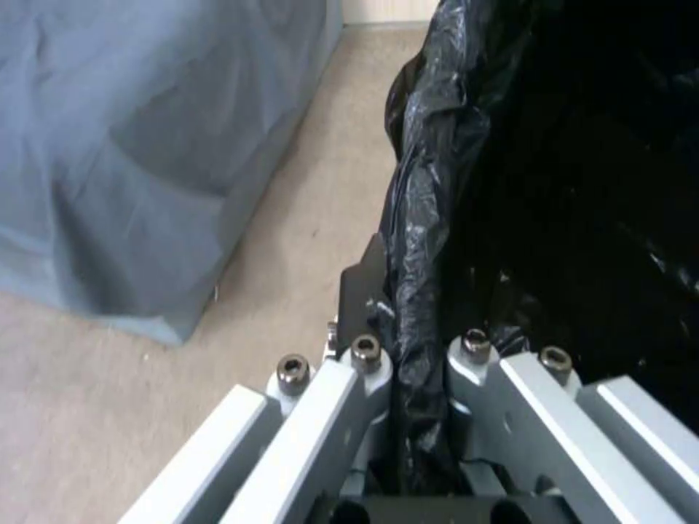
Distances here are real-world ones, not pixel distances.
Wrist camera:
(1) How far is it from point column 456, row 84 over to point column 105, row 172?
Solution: 358 mm.
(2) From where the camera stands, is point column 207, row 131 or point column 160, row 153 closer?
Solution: Point column 160, row 153.
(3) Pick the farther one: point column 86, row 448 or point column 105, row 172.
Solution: Point column 86, row 448.
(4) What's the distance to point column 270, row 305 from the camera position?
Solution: 552 mm.
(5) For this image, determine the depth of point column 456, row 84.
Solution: 112 mm.
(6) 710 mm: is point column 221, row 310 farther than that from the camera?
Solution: No.
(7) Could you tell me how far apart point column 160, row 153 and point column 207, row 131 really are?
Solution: 80 mm.
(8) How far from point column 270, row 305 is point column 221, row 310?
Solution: 84 mm.
